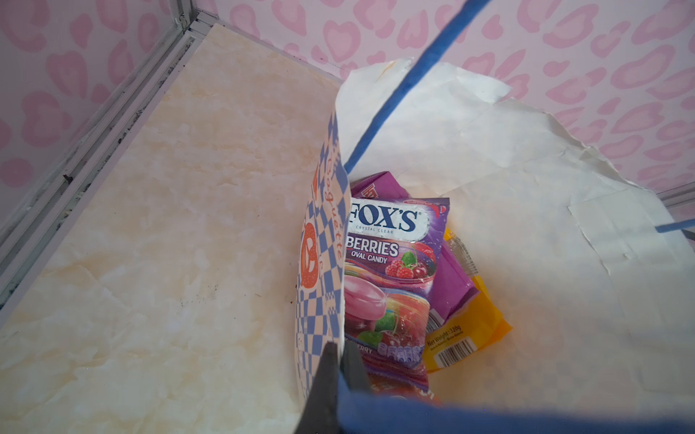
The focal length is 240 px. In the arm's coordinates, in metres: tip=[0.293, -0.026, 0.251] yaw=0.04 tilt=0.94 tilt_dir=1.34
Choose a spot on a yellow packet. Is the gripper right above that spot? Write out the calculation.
Yellow packet: pixel (476, 326)
Spot straight below the gripper: (306, 349)
Offset right in the image ≈ 0.198 m
Offset up in the image ≈ 0.013 m
Image right, in the arm's axes = (cos(yaw), sin(yaw)) = (cos(0.04), sin(0.04)) = (0.999, 0.040)
Image up, in the arm's axes = (-sin(yaw), cos(yaw)) = (-0.040, 0.999)
Move = offset right × image right + offset up × image up = 0.198 × (0.999, 0.040) + 0.013 × (-0.040, 0.999) = (0.197, 0.021) m
Target = tip + move = (0.293, -0.026) + (0.197, 0.021) = (0.490, -0.005) m
Distance to move = √(0.197² + 0.021²) = 0.198 m
Lined up (within 0.02 m)? 0.198 ≥ 0.02, so no
